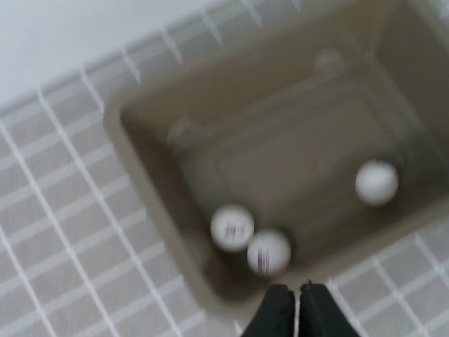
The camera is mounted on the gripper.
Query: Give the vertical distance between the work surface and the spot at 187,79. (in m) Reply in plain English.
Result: It's 0.098 metres up.
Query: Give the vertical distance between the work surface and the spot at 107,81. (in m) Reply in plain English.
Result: Its height is 0.000 metres.
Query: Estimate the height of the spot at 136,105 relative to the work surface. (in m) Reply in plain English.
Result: Its height is 0.095 metres.
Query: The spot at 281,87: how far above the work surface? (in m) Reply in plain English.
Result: Its height is 0.023 metres.
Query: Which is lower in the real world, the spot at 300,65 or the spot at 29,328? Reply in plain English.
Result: The spot at 29,328 is lower.
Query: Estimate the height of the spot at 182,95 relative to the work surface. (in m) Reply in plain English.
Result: It's 0.082 metres up.
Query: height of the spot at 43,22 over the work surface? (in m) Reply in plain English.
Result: It's 0.081 metres up.
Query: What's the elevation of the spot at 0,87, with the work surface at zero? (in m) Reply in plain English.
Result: It's 0.022 metres up.
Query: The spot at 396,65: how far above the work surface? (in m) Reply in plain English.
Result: Its height is 0.028 metres.
